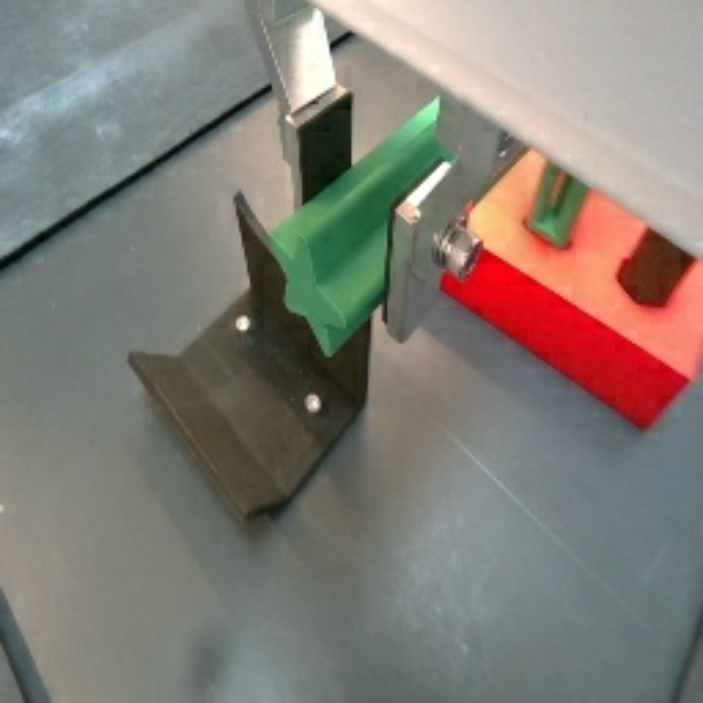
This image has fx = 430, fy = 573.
Query: Can you tell me whether the point at (144, 341) or the point at (638, 495) is closer to the camera? Answer in a sentence.
Result: The nearer to the camera, of the point at (144, 341) and the point at (638, 495), is the point at (638, 495).
Query: Can you tell me whether the point at (226, 111) or the point at (89, 374) is closer to the camera? Answer in a sentence.
Result: The nearer to the camera, of the point at (226, 111) and the point at (89, 374), is the point at (89, 374).
Query: Can you tell me whether the point at (259, 438) or the point at (374, 322) is closer to the camera? Answer in a sentence.
Result: The nearer to the camera, of the point at (259, 438) and the point at (374, 322), is the point at (259, 438).
Query: Say the depth of the point at (556, 215). I need it in cm. Answer in a sentence.
Result: The image puts the point at (556, 215) at a depth of 30.2cm.
Query: The point at (259, 438) to the point at (374, 322), how far, in cm? Answer in a sentence.
Result: The distance separating the point at (259, 438) and the point at (374, 322) is roughly 11.3cm.
Query: Tell me the distance between the point at (638, 495) and the point at (144, 341). I need it in cm. Answer in a sentence.
Result: In the real scene, the point at (638, 495) and the point at (144, 341) are separated by 35.6cm, point to point.
